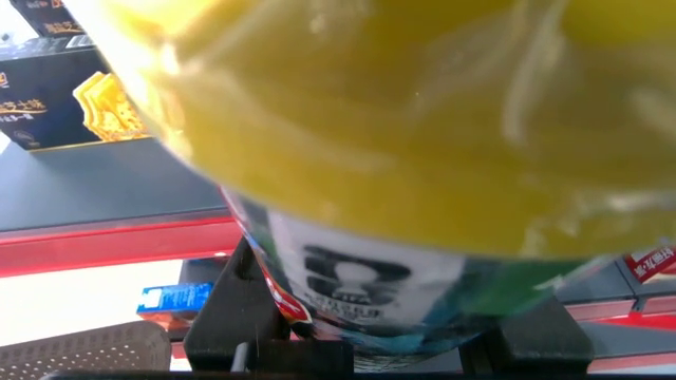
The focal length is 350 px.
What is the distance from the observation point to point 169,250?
314 millimetres

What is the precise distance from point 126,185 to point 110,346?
5.60 inches

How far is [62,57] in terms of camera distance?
28.8 centimetres

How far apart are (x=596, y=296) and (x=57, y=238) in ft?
2.62

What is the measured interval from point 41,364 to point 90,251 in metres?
0.09

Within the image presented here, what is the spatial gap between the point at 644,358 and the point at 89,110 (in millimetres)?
1126

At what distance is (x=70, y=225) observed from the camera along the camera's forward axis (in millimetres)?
308

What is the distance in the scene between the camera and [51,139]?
1.180ft

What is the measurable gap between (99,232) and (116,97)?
0.12 meters

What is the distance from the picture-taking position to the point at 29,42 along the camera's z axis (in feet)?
0.98

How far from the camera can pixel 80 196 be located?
326 mm

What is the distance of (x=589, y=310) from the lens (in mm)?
640

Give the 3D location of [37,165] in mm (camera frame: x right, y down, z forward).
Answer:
(-308, -30, 355)

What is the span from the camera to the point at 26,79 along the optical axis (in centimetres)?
30.4

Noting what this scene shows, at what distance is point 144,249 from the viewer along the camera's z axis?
1.025 feet

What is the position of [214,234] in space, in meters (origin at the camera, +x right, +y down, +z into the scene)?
(-0.108, 0.035, 0.307)

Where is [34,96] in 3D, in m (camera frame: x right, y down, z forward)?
(-0.277, -0.090, 0.317)

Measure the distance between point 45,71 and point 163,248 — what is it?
181 mm
